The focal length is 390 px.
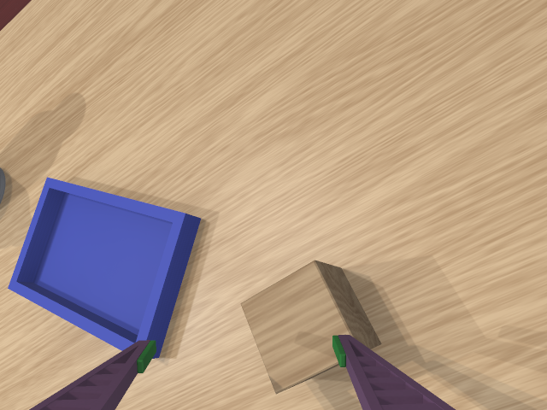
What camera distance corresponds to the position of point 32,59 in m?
0.391

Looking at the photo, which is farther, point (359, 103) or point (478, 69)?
point (359, 103)

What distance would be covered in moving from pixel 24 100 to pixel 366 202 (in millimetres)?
355

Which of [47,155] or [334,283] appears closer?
[334,283]

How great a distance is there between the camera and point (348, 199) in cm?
21.0

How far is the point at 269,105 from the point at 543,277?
0.171 metres

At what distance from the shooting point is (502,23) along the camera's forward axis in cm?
19.5

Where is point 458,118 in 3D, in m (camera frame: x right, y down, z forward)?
(0.092, -0.043, 0.194)

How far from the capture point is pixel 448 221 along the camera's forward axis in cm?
18.6

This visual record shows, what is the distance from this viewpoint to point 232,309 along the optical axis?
22.6 cm

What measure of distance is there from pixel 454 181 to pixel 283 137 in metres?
0.100

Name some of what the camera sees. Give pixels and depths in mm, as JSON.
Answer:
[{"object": "tray", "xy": [105, 262], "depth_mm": 277}, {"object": "cube", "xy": [305, 323], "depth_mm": 163}]

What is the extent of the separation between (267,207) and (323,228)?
3.8 centimetres

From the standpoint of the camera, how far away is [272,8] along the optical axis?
10.44 inches

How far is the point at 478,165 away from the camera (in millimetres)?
185

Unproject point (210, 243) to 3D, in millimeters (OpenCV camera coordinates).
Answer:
(-39, 24, 244)

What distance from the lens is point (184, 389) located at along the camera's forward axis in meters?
0.229

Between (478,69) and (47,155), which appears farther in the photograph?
(47,155)
